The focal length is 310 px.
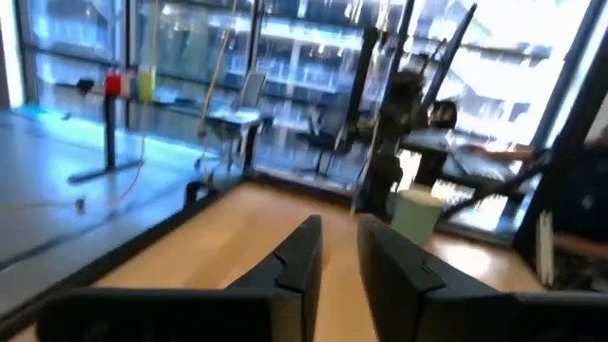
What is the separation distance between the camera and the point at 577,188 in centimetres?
121.1

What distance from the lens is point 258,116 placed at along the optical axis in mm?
2308

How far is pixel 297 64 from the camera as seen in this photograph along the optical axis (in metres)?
3.373

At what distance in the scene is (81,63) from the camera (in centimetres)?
381.0

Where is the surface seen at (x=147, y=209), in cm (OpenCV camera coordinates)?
(-119.5, 26.4, 229.9)

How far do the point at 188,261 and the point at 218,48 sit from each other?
3420 mm

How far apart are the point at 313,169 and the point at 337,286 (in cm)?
293.9

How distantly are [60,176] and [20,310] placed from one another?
278.4 centimetres

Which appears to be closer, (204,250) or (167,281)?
(167,281)

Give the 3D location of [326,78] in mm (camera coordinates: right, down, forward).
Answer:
(212, -1044, 3345)

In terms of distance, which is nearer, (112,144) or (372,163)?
(372,163)

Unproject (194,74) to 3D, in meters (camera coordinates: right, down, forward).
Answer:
(-1.303, -1.155, 3.547)

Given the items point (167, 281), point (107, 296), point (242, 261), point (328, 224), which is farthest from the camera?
point (328, 224)

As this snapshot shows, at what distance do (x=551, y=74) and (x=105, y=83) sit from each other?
4.004 meters

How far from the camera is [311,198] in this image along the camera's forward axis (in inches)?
33.41

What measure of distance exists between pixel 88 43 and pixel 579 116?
4719mm

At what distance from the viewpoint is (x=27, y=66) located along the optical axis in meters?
3.929

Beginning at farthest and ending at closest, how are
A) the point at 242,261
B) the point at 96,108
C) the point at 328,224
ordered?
the point at 96,108 > the point at 328,224 > the point at 242,261

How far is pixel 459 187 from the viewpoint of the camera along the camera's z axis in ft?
3.724

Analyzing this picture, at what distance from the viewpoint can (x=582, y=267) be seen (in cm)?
70.9

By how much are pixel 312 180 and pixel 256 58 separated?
2892mm

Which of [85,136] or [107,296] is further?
[85,136]

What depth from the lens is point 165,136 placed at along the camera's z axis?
3.666 m
